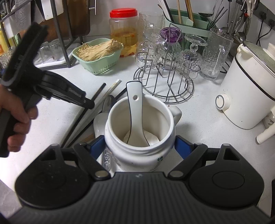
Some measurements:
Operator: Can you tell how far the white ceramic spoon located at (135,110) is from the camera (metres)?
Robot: about 0.134 m
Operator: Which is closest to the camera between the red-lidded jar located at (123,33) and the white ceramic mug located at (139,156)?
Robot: the white ceramic mug
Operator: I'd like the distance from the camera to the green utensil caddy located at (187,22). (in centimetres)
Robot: about 32.8 cm
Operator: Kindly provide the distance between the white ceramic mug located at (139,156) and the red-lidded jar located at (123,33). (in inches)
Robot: about 15.1 in
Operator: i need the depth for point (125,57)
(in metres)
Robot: about 0.424 m
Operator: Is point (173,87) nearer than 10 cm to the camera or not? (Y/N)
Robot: N
